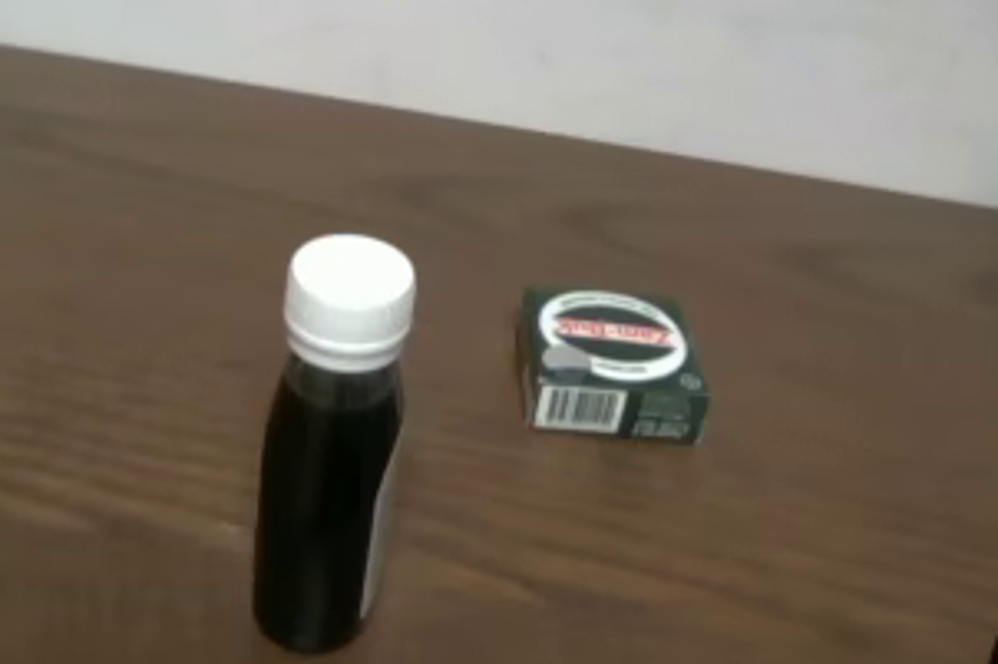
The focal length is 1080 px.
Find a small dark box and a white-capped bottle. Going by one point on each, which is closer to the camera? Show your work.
Small dark box: at (616, 358), depth ≈ 38.6 cm
White-capped bottle: at (342, 493), depth ≈ 26.4 cm
Compare the depths: 26.4 < 38.6
Answer: white-capped bottle
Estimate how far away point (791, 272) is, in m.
0.516
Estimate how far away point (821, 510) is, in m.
0.375
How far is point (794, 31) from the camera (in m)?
0.569
